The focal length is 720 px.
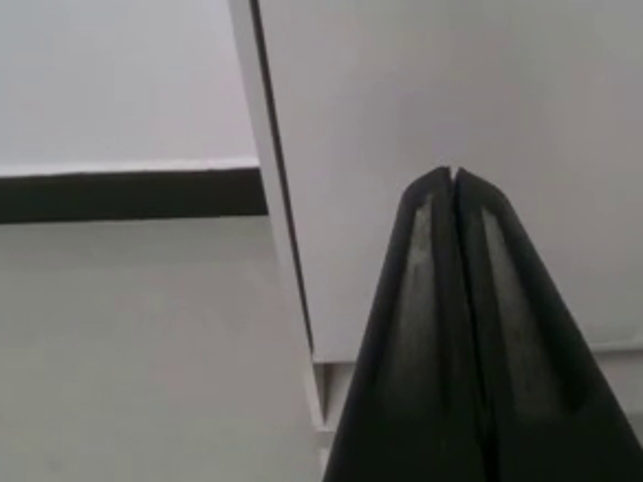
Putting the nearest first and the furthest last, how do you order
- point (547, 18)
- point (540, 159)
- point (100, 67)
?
point (547, 18) < point (540, 159) < point (100, 67)

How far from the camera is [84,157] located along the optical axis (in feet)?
2.26

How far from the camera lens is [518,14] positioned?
283mm

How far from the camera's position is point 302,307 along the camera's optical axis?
17.54 inches

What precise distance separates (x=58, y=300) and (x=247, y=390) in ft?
0.68

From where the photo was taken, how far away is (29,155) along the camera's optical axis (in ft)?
2.26

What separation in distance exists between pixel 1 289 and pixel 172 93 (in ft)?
0.85

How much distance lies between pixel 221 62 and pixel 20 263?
0.29m

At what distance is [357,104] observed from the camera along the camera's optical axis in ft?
1.05

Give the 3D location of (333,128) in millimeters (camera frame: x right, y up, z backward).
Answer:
(6, 52, -331)

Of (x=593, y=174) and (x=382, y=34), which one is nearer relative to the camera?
(x=382, y=34)

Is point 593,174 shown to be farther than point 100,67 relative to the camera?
No

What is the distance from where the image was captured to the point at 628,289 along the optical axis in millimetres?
435

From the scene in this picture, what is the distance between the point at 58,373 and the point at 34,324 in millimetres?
58

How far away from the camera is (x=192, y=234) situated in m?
0.73

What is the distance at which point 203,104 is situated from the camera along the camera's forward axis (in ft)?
2.10

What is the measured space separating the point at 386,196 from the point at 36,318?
448 mm

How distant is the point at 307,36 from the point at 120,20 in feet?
1.10

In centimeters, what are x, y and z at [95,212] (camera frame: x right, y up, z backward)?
(-21.9, 2.9, -72.9)

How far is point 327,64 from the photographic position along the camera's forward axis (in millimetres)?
303

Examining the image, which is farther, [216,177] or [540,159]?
[216,177]

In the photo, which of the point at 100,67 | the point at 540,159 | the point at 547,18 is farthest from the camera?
the point at 100,67

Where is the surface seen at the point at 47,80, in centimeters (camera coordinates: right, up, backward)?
(-22.9, 13.6, -62.7)
